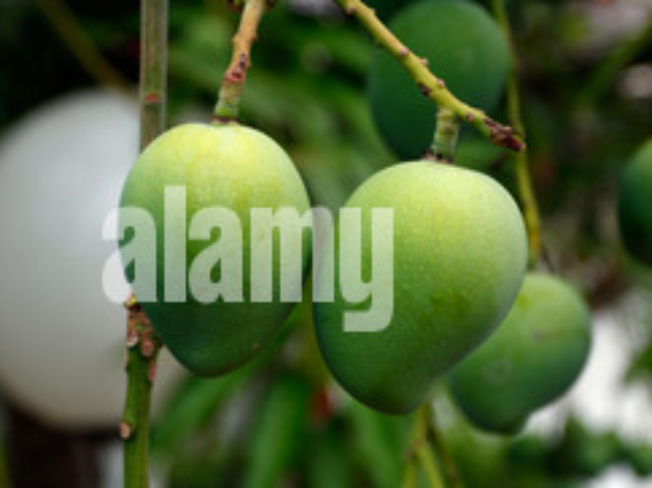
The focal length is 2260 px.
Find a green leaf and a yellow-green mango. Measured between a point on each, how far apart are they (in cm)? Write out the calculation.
Green leaf: at (270, 454), depth ≈ 166.9 cm
Yellow-green mango: at (416, 279), depth ≈ 79.5 cm
Gap in the image plane ≈ 13.2 cm
Depth gap = 166.9 − 79.5 = 87.4 cm
Distance = √(gap in the image plane² + depth gap²) = √(13.2² + 87.4²) = 88.4 cm
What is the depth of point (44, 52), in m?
1.888
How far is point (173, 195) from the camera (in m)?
0.778
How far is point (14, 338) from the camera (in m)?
1.569
